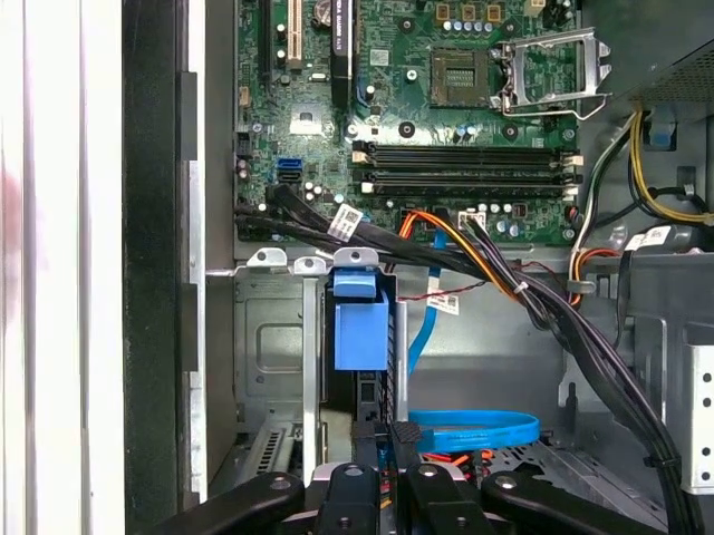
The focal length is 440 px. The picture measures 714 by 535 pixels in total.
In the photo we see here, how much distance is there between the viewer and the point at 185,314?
15.8cm

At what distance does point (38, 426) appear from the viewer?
323 millimetres

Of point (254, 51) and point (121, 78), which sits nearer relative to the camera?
point (121, 78)

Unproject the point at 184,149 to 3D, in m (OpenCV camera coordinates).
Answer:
(-0.061, -0.044, 0.158)

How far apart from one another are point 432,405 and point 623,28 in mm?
286

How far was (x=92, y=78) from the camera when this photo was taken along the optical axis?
32.2 cm

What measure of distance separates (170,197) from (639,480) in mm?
295

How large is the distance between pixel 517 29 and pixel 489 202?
12.7 centimetres

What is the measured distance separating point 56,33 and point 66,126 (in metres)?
0.068

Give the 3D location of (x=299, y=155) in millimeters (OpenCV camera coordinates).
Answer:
(-38, -82, 309)

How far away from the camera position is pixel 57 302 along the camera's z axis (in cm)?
32.3

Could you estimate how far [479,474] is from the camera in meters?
0.186

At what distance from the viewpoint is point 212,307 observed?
263 millimetres

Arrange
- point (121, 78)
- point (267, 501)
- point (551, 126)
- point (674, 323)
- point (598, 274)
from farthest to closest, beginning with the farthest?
point (551, 126)
point (598, 274)
point (674, 323)
point (121, 78)
point (267, 501)

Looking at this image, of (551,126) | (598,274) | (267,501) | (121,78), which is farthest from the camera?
(551,126)

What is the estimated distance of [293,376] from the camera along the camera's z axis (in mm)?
325

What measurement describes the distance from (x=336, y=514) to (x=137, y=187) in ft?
0.402

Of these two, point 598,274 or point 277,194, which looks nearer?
point 277,194

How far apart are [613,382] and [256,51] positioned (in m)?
0.300

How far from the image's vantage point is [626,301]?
252 mm

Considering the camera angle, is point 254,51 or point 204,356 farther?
point 254,51

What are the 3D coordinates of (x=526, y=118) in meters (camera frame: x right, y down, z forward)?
(0.124, -0.111, 0.317)

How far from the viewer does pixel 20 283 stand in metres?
0.321
